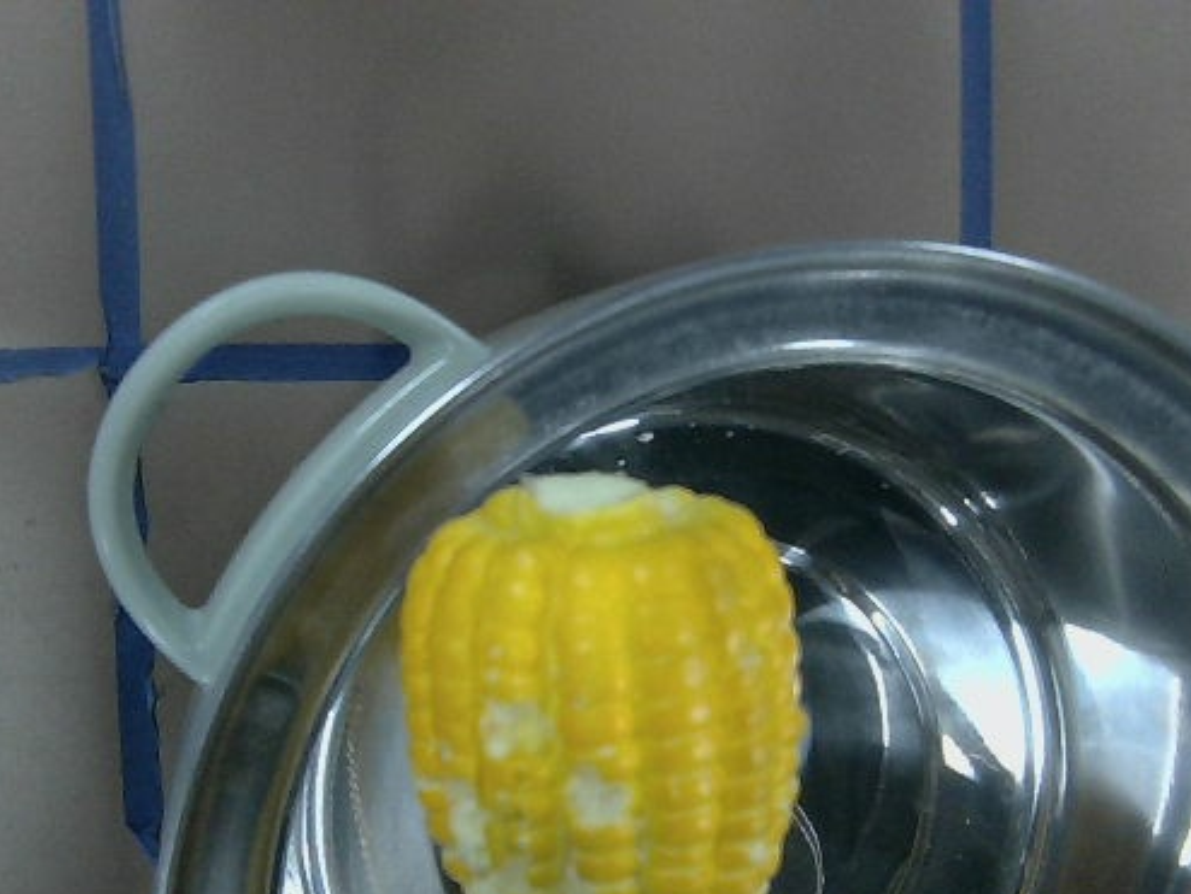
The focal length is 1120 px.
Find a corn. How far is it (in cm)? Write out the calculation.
Location: (606, 716)
Opposite edges: (433, 832), (795, 797)
Apparent span = sqrt((795 - 433)^2 + (832 - 797)^2) = 364 px
Physical span: about 4.6 cm
Distance from the camera = focal length * physical span / apparent span = 1120 * 4.6 / 364 = 14.2 cm
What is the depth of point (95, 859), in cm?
29.8
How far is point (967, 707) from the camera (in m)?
0.29
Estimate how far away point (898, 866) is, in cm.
30.4
